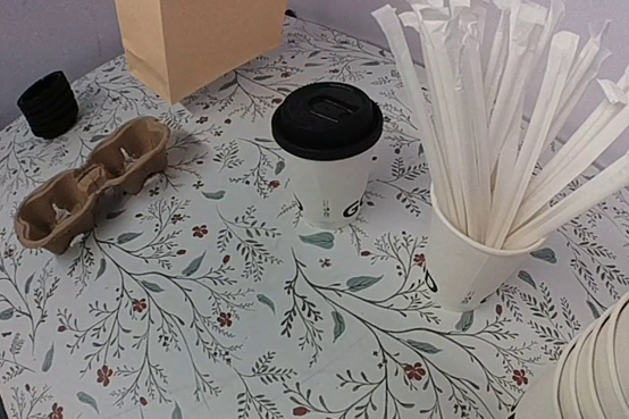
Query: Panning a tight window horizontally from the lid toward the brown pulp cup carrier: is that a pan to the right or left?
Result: Left
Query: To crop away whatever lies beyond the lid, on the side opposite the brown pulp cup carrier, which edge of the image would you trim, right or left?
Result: Right
